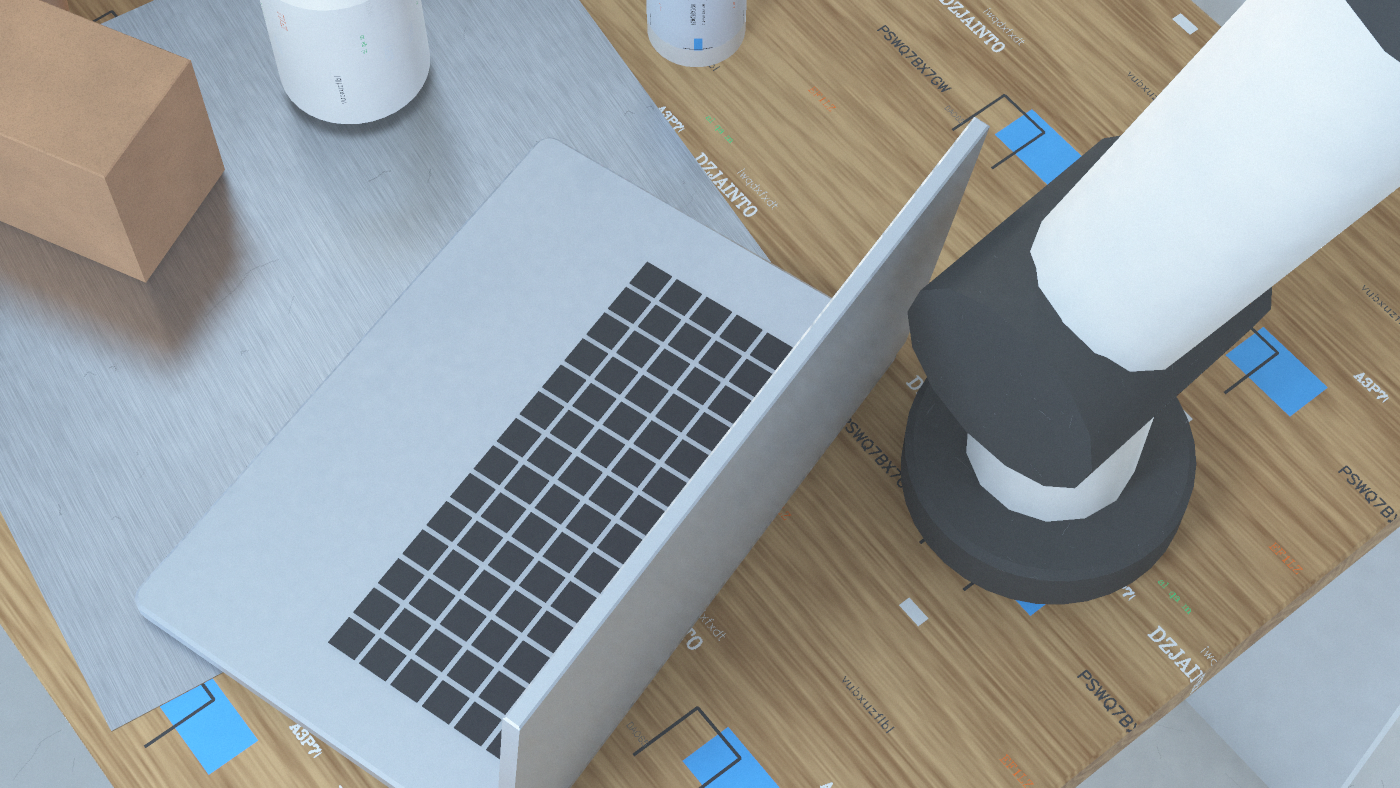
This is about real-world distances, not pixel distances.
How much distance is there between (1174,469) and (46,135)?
0.580 metres

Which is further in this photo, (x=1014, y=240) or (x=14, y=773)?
(x=14, y=773)

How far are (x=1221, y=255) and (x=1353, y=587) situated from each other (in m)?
0.857

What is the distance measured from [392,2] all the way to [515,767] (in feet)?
1.507

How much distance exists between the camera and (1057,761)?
1081 mm

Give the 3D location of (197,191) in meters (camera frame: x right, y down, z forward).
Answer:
(-0.268, -0.108, 1.225)

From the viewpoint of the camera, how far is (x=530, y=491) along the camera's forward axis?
3.726 ft

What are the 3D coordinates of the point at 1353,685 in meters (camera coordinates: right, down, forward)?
(0.488, 0.218, 1.711)

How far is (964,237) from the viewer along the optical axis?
4.023ft

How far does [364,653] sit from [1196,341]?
42.2 centimetres

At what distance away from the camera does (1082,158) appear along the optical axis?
40.28 inches

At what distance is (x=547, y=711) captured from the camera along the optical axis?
2.915ft

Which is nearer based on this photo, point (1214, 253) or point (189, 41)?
point (1214, 253)

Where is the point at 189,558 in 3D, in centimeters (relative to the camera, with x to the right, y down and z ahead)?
(-24.9, 8.0, 111.9)

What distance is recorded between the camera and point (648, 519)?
1.128 meters

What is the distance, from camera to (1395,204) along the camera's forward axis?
4.057 ft

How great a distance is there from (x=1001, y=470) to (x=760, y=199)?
0.235m

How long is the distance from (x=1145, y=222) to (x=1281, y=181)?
0.085 metres

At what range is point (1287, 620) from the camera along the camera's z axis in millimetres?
1739

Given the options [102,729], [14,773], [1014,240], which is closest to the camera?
[1014,240]

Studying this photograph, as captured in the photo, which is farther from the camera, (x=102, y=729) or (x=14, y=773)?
(x=14, y=773)

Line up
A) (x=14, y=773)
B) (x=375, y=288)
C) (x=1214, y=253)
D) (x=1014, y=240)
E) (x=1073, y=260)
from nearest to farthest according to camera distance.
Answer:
(x=1214, y=253) < (x=1073, y=260) < (x=1014, y=240) < (x=375, y=288) < (x=14, y=773)

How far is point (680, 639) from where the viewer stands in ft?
3.624
